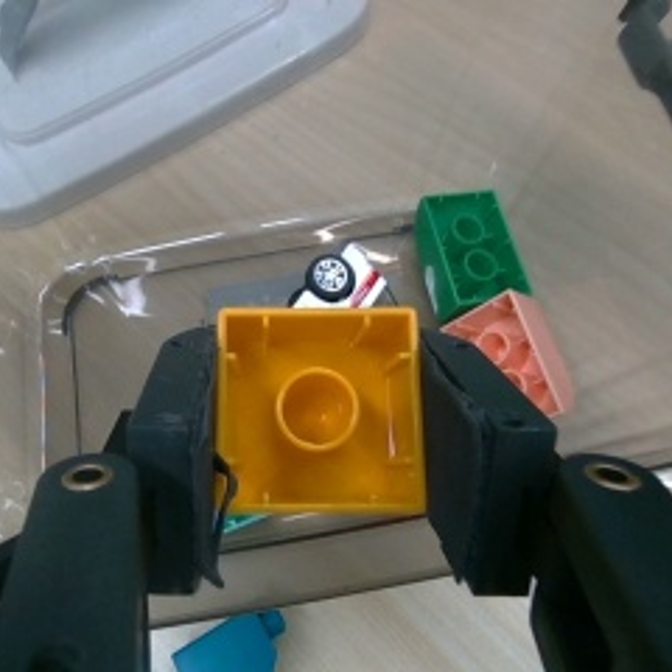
[request] The green brick at pixel (471, 261) stays put; if you carried the orange block at pixel (348, 348) there, would you move it right or left across the image?
[reply] Right.
[request] Is the green brick at pixel (471, 261) skinnier than 6 cm? (yes/no)
[reply] Yes.
[request] Imagine the robot picked up the green brick at pixel (471, 261) and placed it at the orange block at pixel (348, 348). Would it have moved the object closer to the camera or farther from the camera?
[reply] Closer.
